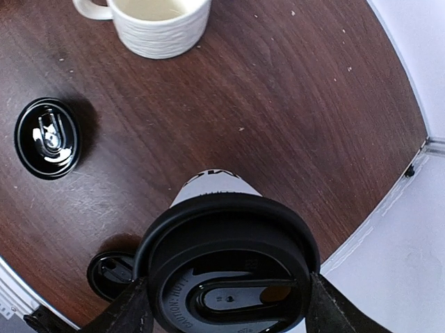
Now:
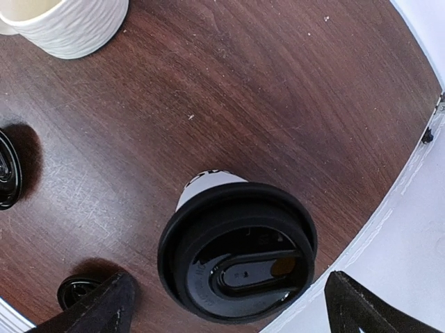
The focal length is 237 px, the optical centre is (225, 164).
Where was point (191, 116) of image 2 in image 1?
[241, 129]
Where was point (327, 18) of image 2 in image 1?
[350, 68]
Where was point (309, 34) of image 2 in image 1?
[334, 79]
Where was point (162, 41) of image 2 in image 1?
[228, 63]
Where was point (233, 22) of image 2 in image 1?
[283, 60]
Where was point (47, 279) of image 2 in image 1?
[74, 253]
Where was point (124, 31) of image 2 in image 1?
[198, 47]
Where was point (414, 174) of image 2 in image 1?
[395, 201]
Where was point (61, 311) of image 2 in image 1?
[78, 284]
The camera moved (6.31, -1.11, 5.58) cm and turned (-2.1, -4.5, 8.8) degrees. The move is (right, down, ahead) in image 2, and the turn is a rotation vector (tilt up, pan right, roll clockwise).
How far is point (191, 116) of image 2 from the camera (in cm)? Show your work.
Same point in image 1: (241, 129)
Lens distortion: small
Without the rotation = (241, 129) rotated by (2.1, 4.5, -8.8) degrees = (254, 116)
Parallax in x = 254 - 191 = 63 px
Pixels from centre = 254 - 225 = 29 px
Depth = (focal length * move right - pixels from centre * move ahead) / parallax = (237 * 6.31 - 29 * 5.58) / 63 = (1495.47 - 161.82) / 63 = 1333.65 / 63 = 21.2 cm
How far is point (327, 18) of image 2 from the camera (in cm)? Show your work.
Same point in image 1: (350, 68)
Lens distortion: too large to triangulate
Estimated depth ≈ 21.3 cm
